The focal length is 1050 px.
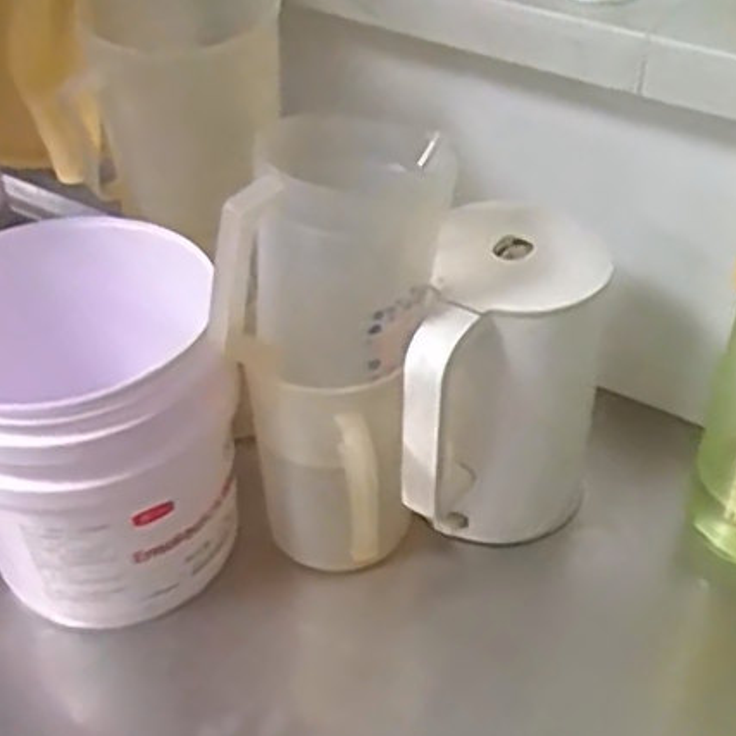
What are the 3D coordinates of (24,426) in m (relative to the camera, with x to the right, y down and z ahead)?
(-0.208, 0.036, 0.646)

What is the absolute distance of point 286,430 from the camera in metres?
0.731

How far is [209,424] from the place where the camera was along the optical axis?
2.348 ft

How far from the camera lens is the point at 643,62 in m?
0.756

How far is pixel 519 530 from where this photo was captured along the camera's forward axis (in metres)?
0.854

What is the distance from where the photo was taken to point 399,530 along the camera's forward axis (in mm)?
827

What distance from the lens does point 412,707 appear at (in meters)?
0.738

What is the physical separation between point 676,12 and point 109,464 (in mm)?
506

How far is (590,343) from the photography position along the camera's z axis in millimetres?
767

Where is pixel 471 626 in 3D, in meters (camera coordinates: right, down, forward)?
(0.080, 0.199, 0.796)

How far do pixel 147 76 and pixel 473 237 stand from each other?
0.246 m

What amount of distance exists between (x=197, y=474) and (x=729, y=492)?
1.288ft

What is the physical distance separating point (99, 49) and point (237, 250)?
18.4 centimetres

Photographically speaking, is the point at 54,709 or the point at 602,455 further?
the point at 602,455

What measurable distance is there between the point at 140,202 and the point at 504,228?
10.89 inches

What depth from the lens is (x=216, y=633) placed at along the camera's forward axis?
785 millimetres

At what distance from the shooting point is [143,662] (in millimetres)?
767

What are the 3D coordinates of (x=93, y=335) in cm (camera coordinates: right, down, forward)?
(-19.1, -2.2, 74.3)

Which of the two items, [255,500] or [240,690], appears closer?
[240,690]

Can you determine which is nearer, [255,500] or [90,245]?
[90,245]

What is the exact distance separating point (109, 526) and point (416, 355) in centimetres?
23.7
